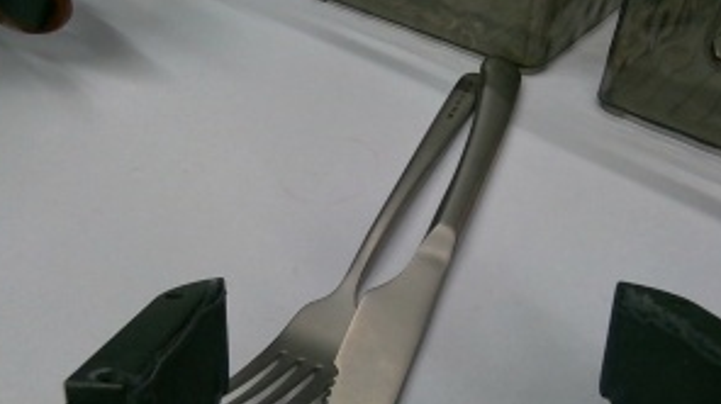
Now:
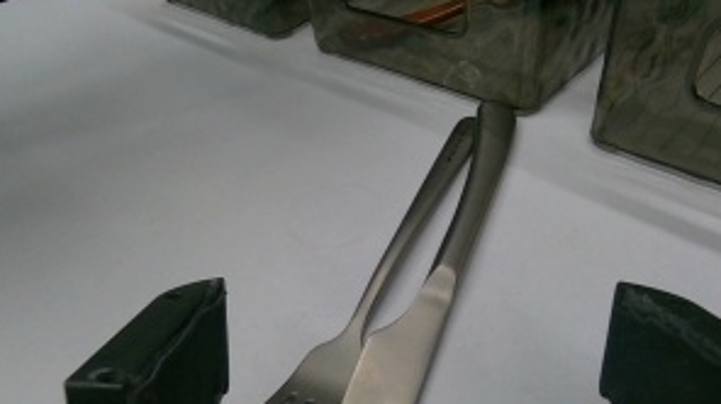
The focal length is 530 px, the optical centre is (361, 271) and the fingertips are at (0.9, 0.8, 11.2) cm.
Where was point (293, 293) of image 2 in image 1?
[285, 248]
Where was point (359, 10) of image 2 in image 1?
out of view
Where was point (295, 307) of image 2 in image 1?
[287, 263]
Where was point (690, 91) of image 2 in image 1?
[708, 50]
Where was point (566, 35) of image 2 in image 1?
out of view
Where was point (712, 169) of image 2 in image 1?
out of view
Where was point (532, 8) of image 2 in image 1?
out of view
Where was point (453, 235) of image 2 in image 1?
[453, 194]
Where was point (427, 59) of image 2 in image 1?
[430, 11]
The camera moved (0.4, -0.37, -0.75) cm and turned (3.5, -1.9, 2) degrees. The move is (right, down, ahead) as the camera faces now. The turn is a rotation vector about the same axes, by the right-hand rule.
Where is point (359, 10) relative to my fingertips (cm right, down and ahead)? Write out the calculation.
In image 1: out of view, so can't triangulate
Depth ≈ 27.2 cm
Right of the camera = (x - centre x) * depth / focal length = (359 - 361) * 27.2 / 530 = -0.1 cm
Down from the camera = (y - centre y) * depth / focal length = (10 - 271) * 27.2 / 530 = -13.4 cm
Offset = (right, down, depth) - fingertips = (-0.1, -13.4, 27.2) - (0.9, 0.8, 11.2) = (-1.0, -14.2, 16.0) cm
Between the fingers? no
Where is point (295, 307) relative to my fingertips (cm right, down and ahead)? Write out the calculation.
In image 1: (287, 263)
Lens distortion: small, but there's too little parallax to triangulate reliably
Depth ≈ 18.8 cm
Right of the camera = (x - centre x) * depth / focal length = (295 - 361) * 18.8 / 530 = -2.3 cm
Down from the camera = (y - centre y) * depth / focal length = (307 - 271) * 18.8 / 530 = 1.3 cm
Offset = (right, down, depth) - fingertips = (-2.3, 1.3, 18.8) - (0.9, 0.8, 11.2) = (-3.2, 0.5, 7.6) cm
Between the fingers? no
